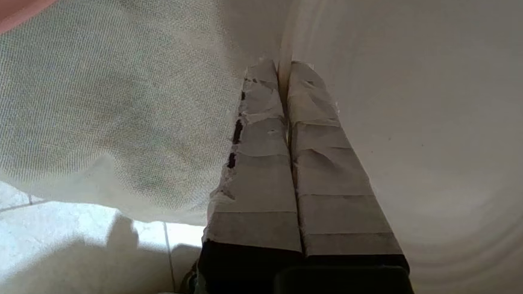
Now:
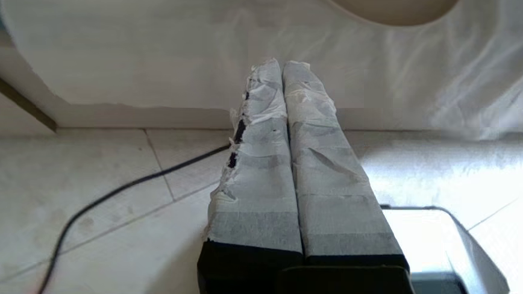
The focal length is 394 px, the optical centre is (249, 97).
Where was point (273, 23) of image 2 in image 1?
[179, 194]
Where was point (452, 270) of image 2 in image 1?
out of view
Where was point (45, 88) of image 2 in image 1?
out of view
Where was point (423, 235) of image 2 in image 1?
out of view
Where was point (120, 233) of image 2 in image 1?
out of view
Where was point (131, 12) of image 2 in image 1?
out of view
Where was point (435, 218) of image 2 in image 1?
out of view
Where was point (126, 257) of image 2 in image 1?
out of view
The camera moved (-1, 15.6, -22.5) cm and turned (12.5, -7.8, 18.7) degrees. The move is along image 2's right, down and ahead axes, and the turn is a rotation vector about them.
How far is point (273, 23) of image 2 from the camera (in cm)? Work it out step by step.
Same point in image 1: (179, 194)
Lens distortion: small
Corrected for the turn = (179, 194) rotated by (-12.5, 7.8, -18.7) degrees = (281, 299)
Parallax in y = 299 − 23 = 276 px
Pixels from centre = 299 − 97 = 202 px
Depth = (focal length × move down − pixels from centre × move ahead) / parallax = (394 × 15.6 − 202 × (-22.5)) / 276 = (6146.4 − (-4545)) / 276 = 10691.4 / 276 = 38.7 cm
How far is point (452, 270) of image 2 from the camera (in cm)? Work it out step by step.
Same point in image 1: out of view, so can't triangulate
Depth by eye ≈ 57.5 cm
